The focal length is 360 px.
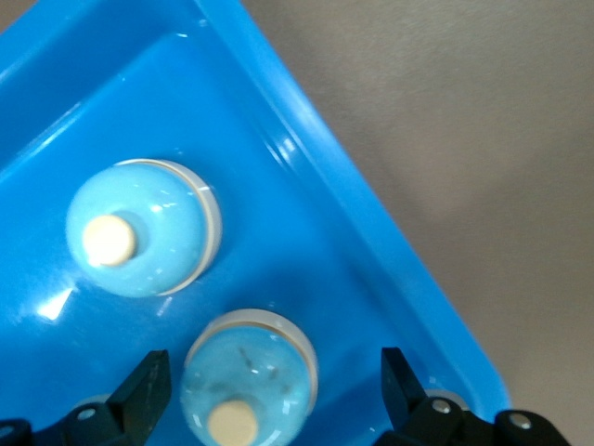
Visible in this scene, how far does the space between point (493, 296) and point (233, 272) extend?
128 millimetres

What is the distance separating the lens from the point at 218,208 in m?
0.172

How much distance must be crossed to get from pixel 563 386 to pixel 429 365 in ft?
0.243

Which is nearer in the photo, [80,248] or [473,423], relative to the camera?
[473,423]

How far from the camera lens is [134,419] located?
4.59 inches

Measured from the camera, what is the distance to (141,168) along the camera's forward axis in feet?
0.480

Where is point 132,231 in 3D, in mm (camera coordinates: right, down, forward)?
(-63, 3, 134)

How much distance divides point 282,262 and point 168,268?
5.4 centimetres

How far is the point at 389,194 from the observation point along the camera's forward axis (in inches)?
6.71

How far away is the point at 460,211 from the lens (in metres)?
0.170

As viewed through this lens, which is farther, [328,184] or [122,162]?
[122,162]

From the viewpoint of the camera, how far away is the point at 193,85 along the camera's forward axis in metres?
0.166

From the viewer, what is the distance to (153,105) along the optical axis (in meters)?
0.169

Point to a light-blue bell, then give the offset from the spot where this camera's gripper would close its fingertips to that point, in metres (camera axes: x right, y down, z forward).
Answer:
[249, 377], offset (-0.009, 0.002, -0.020)

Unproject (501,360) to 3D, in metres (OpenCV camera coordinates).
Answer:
(0.101, 0.068, 0.178)

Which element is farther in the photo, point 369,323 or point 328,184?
point 369,323

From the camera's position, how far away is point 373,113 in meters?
0.167

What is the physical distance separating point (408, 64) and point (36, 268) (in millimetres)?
209
